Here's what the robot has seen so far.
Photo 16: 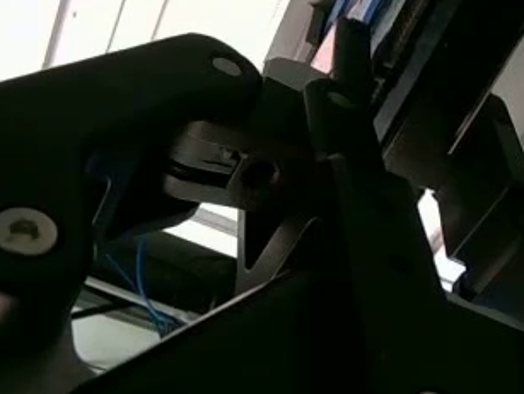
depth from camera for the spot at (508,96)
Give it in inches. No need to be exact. 11in
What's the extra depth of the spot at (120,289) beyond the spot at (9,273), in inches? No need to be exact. 46in
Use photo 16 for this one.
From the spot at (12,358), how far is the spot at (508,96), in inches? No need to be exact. 10in
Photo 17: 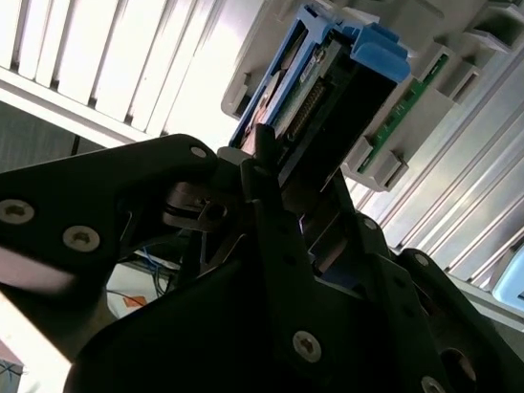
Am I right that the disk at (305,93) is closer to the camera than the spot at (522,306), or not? yes
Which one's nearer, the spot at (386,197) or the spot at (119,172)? the spot at (119,172)
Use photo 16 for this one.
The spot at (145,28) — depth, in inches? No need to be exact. 12in
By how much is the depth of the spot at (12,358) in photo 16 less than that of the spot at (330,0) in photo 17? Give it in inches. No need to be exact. 10in
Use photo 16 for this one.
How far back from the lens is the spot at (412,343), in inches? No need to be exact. 3in
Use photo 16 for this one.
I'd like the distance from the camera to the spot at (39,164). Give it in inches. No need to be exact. 3in
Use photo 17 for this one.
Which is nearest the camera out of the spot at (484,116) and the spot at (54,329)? the spot at (54,329)
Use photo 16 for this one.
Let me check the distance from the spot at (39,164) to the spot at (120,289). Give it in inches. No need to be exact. 47in
